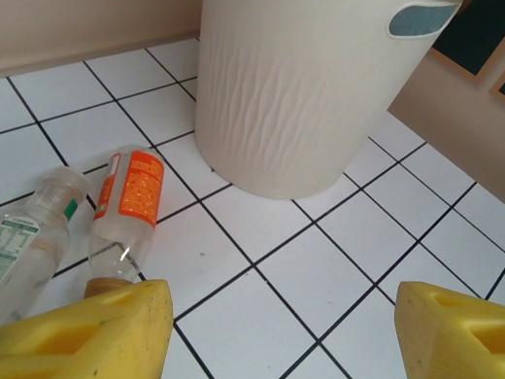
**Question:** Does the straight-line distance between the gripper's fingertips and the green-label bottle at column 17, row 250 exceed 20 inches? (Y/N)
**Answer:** N

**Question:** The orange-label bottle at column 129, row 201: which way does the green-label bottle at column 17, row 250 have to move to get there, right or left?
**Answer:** right

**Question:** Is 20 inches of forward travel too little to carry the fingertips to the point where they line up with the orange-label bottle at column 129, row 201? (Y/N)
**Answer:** N

